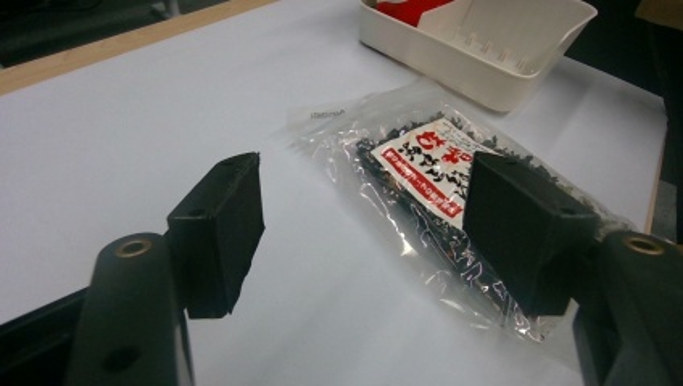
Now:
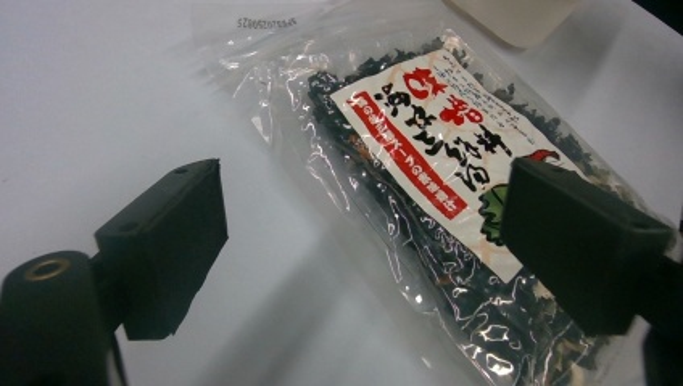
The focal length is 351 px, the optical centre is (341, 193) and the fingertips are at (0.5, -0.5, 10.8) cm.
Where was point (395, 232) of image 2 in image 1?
[416, 225]
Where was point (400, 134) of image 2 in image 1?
[416, 171]
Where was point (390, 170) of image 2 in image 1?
[411, 192]
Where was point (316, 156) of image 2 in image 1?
[365, 185]
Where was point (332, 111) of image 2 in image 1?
[372, 161]
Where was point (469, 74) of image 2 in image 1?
[463, 132]
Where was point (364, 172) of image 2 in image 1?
[396, 194]
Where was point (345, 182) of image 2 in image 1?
[384, 200]
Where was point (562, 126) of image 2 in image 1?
[534, 160]
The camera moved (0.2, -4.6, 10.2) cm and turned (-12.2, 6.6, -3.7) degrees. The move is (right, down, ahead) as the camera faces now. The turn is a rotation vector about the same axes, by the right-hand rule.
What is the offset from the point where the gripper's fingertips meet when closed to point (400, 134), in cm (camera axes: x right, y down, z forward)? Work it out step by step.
Same point in image 1: (416, 171)
Lens distortion: small
With the camera's turn undone = (416, 171) rotated by (12.2, -6.6, 3.7) degrees = (380, 99)
Shift in y = 99 - 134 = -35 px
Pixels from centre = 99 - 193 = -94 px
Depth = (focal length * move down - pixels from centre * move ahead) / shift = (351 * (-4.6) - (-94) * 10.2) / (-35) = (-1614.6 - (-958.8)) / (-35) = -655.8 / (-35) = 18.7 cm
Right of the camera = (x - centre x) * depth / focal length = (400 - 341) * 18.7 / 351 = 3.1 cm
Down from the camera = (y - centre y) * depth / focal length = (134 - 193) * 18.7 / 351 = -3.1 cm
From the fingertips = (right, down, depth) - fingertips = (3.1, -3.1, 18.7) - (0.5, -0.5, 10.8) = (2.6, -2.6, 7.9) cm
If I closed now, would that point be between the fingertips? no
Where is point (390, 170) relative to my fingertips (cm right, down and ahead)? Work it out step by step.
Same point in image 1: (411, 192)
Lens distortion: small
With the camera's turn undone = (411, 192) rotated by (12.2, -6.6, 3.7) degrees = (373, 120)
Shift in y = 120 - 170 = -50 px
Pixels from centre = 120 - 193 = -73 px
Depth = (focal length * move down - pixels from centre * move ahead) / shift = (351 * (-4.6) - (-73) * 10.2) / (-50) = (-1614.6 - (-744.6)) / (-50) = -870 / (-50) = 17.4 cm
Right of the camera = (x - centre x) * depth / focal length = (390 - 341) * 17.4 / 351 = 2.4 cm
Down from the camera = (y - centre y) * depth / focal length = (170 - 193) * 17.4 / 351 = -1.1 cm
From the fingertips = (right, down, depth) - fingertips = (2.4, -1.1, 17.4) - (0.5, -0.5, 10.8) = (1.9, -0.6, 6.6) cm
If I closed now, would that point be between the fingertips? no
